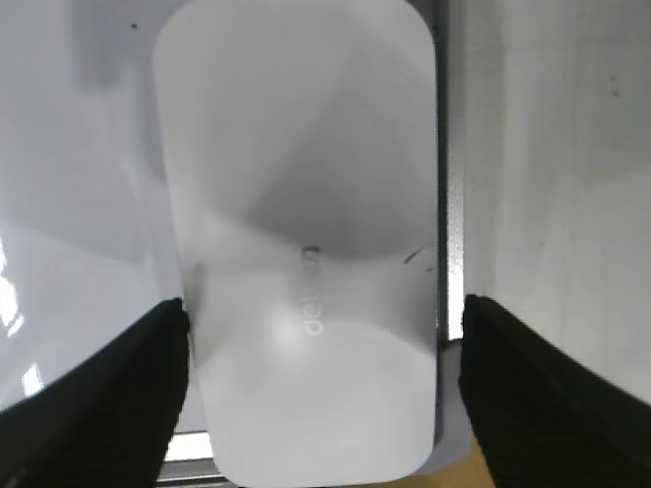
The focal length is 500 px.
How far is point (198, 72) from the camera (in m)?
0.106
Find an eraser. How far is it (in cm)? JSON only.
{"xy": [300, 233], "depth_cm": 11.2}
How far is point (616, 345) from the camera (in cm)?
17.5
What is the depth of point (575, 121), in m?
0.149
